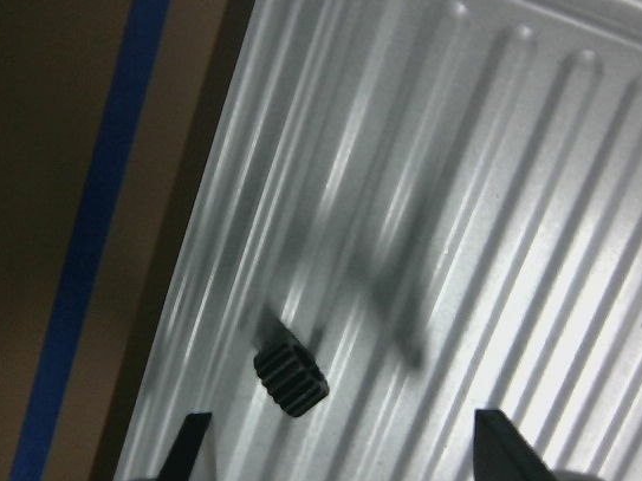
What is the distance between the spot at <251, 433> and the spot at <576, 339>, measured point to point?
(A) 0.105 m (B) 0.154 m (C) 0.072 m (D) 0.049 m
(A) 0.105 m
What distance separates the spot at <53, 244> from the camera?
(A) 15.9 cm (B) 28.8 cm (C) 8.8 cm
(A) 15.9 cm
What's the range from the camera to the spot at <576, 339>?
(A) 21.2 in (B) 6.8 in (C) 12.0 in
(B) 6.8 in
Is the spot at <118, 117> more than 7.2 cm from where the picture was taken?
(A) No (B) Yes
(B) Yes
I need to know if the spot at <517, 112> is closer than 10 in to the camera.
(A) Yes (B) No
(A) Yes
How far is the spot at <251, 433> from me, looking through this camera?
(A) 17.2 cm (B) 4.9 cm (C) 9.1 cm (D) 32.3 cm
(A) 17.2 cm
